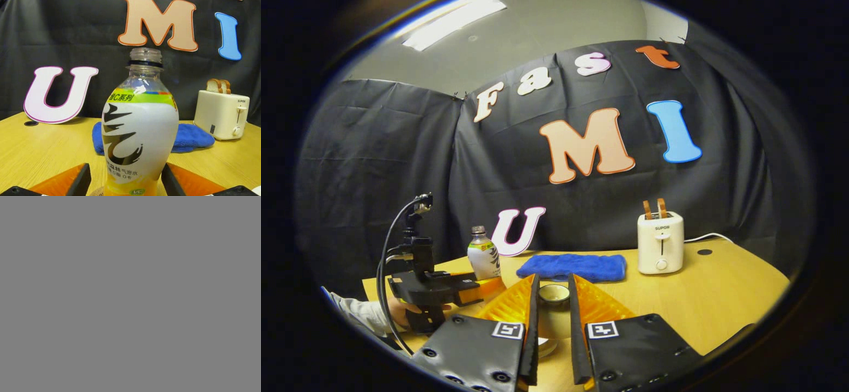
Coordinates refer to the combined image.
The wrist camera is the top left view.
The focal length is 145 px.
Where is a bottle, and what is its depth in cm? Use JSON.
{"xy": [140, 136], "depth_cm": 9.0}
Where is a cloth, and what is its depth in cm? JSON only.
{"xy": [189, 138], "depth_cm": 33.7}
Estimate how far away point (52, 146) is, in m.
0.308
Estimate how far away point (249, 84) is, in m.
0.577
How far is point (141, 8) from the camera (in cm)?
52.6
